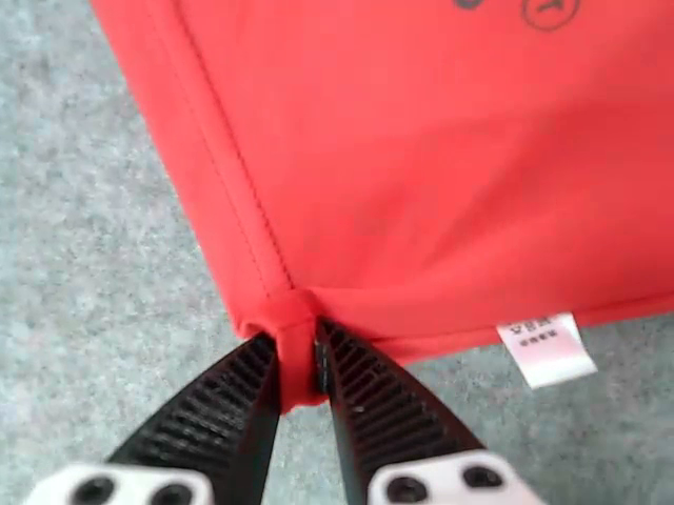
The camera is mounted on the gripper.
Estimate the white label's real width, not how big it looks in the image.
1.7 centimetres
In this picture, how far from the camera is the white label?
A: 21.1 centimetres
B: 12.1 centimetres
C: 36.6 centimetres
B: 12.1 centimetres
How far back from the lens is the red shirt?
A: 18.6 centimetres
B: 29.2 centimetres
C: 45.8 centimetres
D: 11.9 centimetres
D: 11.9 centimetres
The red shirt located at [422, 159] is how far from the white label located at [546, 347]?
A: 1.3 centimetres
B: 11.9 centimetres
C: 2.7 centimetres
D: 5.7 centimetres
D: 5.7 centimetres
